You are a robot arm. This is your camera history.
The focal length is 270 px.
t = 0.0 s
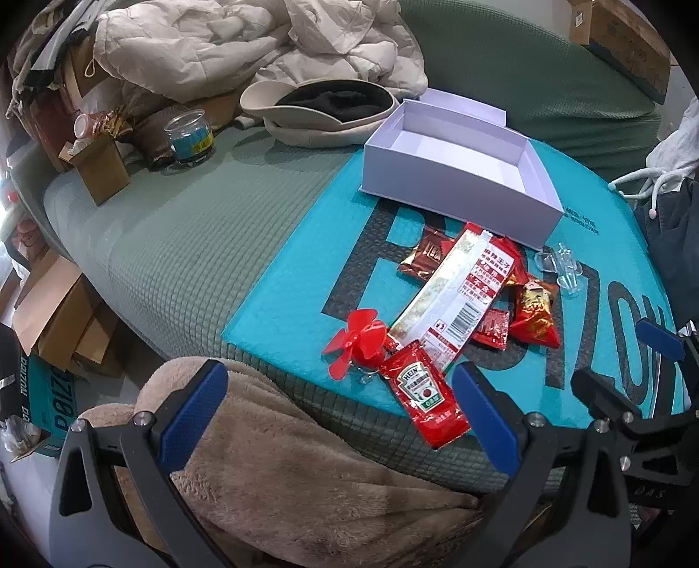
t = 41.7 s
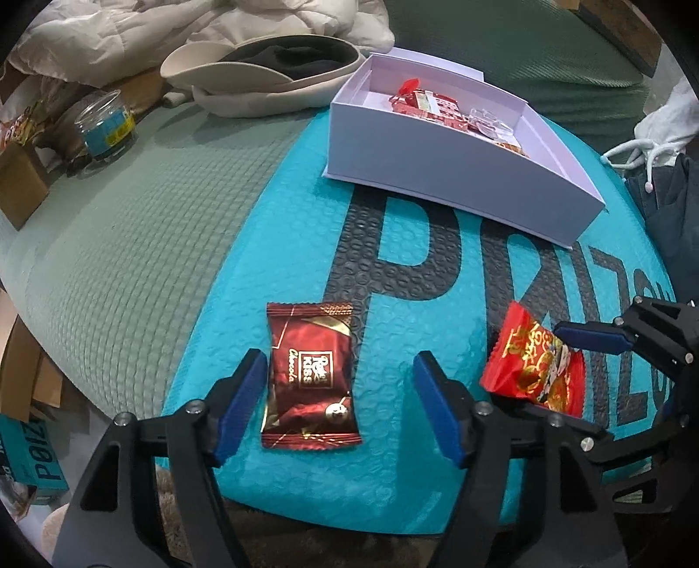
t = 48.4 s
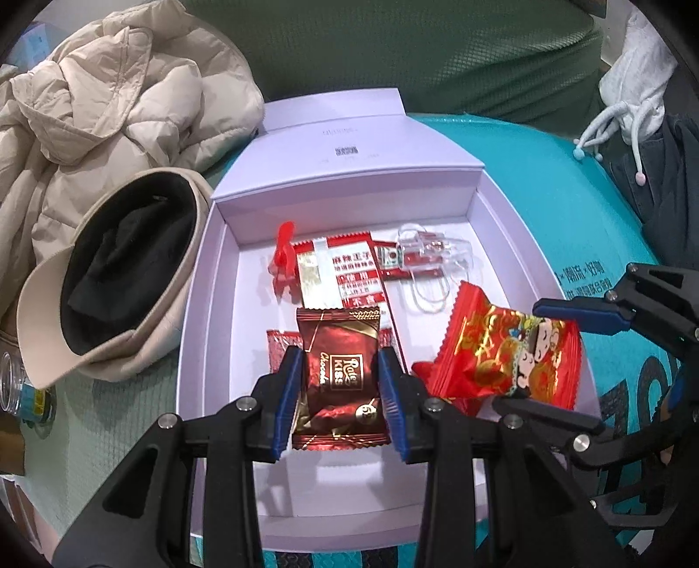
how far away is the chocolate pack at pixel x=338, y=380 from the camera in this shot 11.5 centimetres
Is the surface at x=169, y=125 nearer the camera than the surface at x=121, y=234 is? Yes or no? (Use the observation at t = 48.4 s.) No
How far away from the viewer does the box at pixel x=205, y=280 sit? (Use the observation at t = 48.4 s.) 16.2 centimetres
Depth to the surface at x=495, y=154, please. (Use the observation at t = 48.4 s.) 29.1 centimetres
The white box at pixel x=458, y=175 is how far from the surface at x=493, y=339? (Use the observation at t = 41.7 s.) 10.7 centimetres
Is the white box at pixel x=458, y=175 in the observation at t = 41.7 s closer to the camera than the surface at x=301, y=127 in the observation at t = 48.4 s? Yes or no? Yes
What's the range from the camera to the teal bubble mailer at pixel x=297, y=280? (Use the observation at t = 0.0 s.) 22.9 centimetres
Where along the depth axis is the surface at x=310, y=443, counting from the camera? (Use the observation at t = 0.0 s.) 15.5 centimetres
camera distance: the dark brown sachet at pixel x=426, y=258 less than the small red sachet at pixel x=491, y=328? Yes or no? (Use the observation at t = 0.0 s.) No
